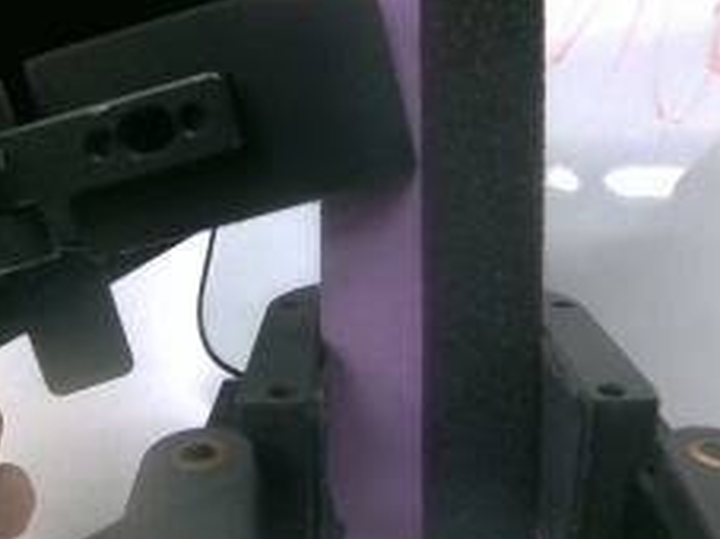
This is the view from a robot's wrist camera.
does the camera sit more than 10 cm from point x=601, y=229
yes
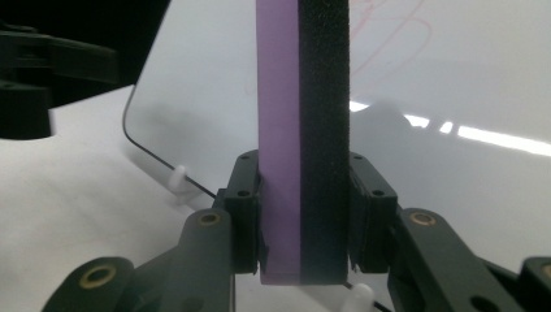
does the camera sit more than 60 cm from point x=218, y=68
no
